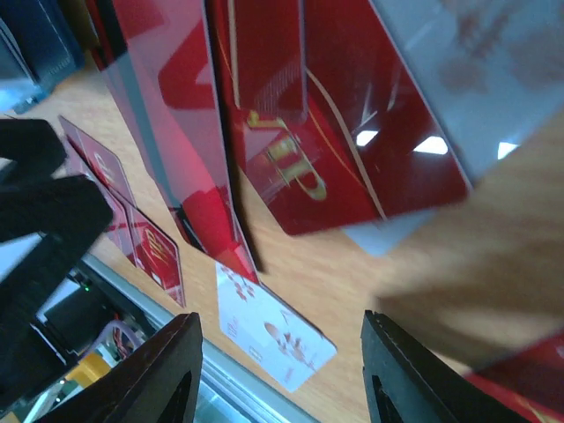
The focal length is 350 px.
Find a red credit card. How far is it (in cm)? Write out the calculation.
Position in the image: (102, 160)
Edges: (74, 125), (134, 201)
Size in pixels = √((134 - 74)² + (201 - 125)²) = 97 px
Actual size ≈ 4.7 cm
Depth = focal length × actual size / size in pixels = 350 × 4.7 / 97 = 17.0 cm
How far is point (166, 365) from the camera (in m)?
0.072
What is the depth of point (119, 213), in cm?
20.2
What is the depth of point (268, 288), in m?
0.132
